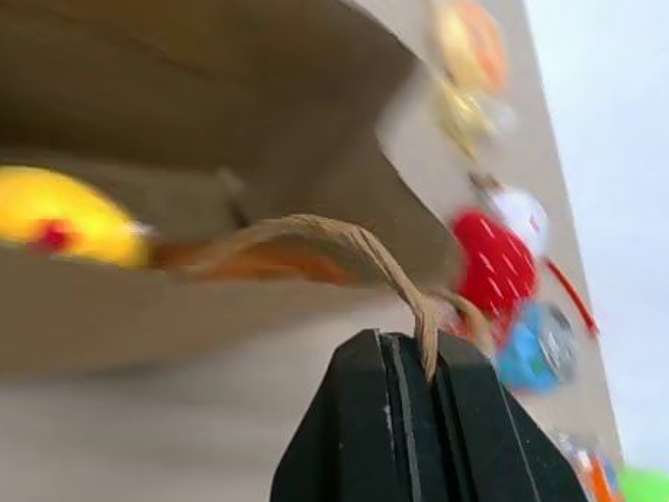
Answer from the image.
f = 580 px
Prompt: So is the yellow toy seen at x=19, y=211 further from the camera than 8cm, would you say? Write 1 for yes and 0 for no.
Response: 1

Prompt: Assess if the spot at pixel x=645, y=446 is at a larger distance from the camera than the spot at pixel x=482, y=427. Write 1 for yes and 0 for no.
Response: 1

Prompt: Estimate the camera's range to the spot at pixel x=542, y=457. Report lengths in cm. Reply in plain English.
Response: The depth is 6.3cm.

Prompt: What depth does the camera see the spot at pixel x=462, y=34 at? Report lengths in cm. Reply in plain English.
Response: The camera is 52.6cm from the spot at pixel x=462, y=34.

Prompt: Depth to the spot at pixel x=405, y=64, please. Report lengths in cm. Reply in plain English.
Response: The depth is 22.1cm.

Prompt: For this image, determine the depth of the spot at pixel x=441, y=367. Report lengths in cm. Reply in plain English.
Response: Close to 7.5cm.

Prompt: What distance separates the spot at pixel x=359, y=470 from the camera? Report lengths in cm. Reply in plain English.
Response: The spot at pixel x=359, y=470 sits about 5.9cm away.

